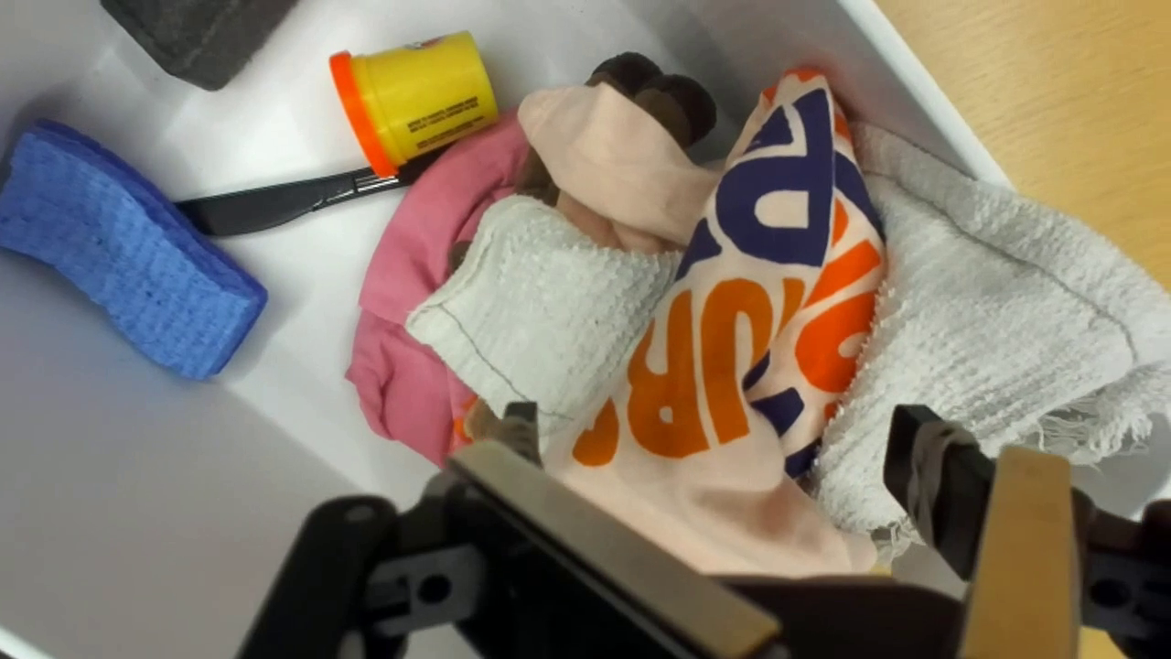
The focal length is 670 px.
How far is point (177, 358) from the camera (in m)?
0.311
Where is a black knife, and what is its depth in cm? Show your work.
Position in the image: (266, 206)
Endpoints: (192, 222), (419, 176)
Span in pixels = sqrt((419 - 192)**2 + (222 - 176)**2) = 232 px
Physical span ~ 10.6 cm
Distance from the camera = focal length * physical span / span in pixels = 670 * 10.6 / 232 = 30.6 cm
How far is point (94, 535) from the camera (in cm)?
23.7
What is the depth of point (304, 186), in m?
0.300
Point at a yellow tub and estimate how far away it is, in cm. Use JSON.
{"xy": [421, 101], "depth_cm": 25.8}
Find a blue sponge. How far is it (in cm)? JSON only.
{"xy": [128, 246], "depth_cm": 28.9}
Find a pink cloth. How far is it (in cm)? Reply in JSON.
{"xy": [406, 367], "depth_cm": 31.5}
